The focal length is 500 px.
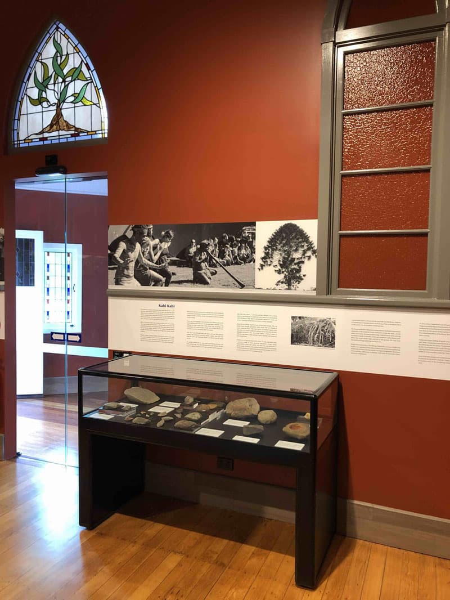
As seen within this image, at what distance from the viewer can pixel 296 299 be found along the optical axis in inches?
117

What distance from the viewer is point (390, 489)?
285 centimetres

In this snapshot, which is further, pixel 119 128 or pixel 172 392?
pixel 119 128

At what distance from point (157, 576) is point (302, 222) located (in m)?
2.07

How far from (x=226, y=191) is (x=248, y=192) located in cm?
15

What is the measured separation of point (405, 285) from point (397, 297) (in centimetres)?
8

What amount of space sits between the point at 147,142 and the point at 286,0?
120 centimetres

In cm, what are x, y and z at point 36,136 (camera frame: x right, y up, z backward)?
(-145, 126, -383)

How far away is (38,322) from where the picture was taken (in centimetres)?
408

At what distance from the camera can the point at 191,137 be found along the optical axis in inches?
126

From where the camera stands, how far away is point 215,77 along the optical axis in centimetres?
312

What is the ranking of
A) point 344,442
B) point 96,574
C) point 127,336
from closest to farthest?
1. point 96,574
2. point 344,442
3. point 127,336

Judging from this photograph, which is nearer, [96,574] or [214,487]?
[96,574]

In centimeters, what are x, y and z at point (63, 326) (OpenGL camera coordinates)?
(-129, -21, -396)

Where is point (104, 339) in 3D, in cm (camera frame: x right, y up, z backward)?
(-92, -30, -377)

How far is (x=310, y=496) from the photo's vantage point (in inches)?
95.0

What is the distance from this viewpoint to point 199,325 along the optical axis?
3266 mm

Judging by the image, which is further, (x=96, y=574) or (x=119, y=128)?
(x=119, y=128)

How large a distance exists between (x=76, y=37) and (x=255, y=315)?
2368 mm

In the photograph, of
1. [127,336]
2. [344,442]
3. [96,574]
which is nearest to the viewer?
[96,574]

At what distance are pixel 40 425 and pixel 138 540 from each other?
6.55 ft

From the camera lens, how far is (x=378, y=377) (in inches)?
112

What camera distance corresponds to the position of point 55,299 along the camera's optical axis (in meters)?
3.96
